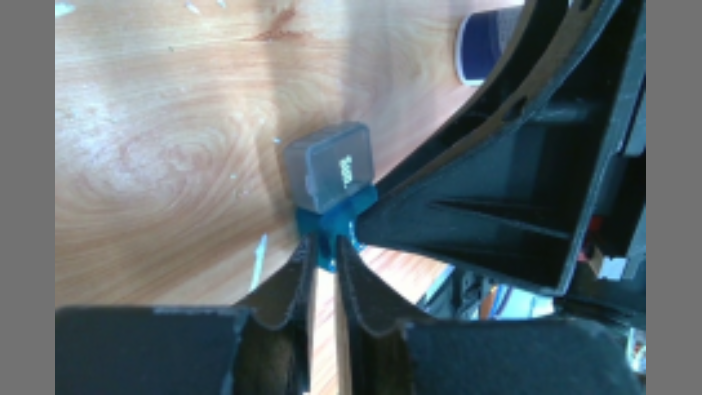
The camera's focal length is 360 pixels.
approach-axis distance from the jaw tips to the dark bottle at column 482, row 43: 0.149 m
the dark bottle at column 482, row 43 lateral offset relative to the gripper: Right: 0.103 m
